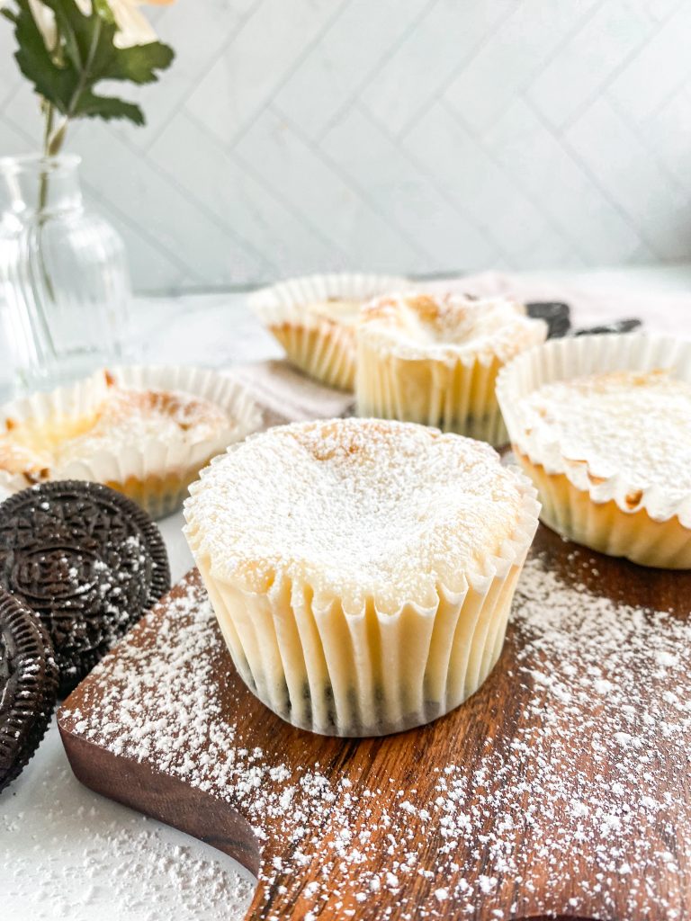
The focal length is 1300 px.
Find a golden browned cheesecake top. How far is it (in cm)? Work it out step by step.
Pixel: (356, 510)
Edge pixels: (185, 513), (523, 507)
Apparent size = √((523 − 185)² + (513 − 507)²) = 338 px
Actual size ≈ 6.9 cm
Distance = focal length × actual size / apparent size = 1300 × 6.9 / 338 = 26.5 cm
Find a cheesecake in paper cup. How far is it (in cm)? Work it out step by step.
Pixel: (361, 568)
Edge pixels: (190, 546), (513, 587)
Apparent size = √((513 − 190)² + (587 − 546)²) = 326 px
Actual size ≈ 6.4 cm
Distance = focal length × actual size / apparent size = 1300 × 6.4 / 326 = 25.5 cm
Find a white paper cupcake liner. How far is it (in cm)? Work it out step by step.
Pixel: (368, 642)
Edge pixels: (232, 658), (506, 622)
Apparent size = √((506 − 232)² + (658 − 622)²) = 276 px
Actual size ≈ 5.3 cm
Distance = focal length × actual size / apparent size = 1300 × 5.3 / 276 = 25.0 cm
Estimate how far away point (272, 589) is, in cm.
24.2
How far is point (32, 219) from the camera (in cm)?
38.7
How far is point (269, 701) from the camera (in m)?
0.261
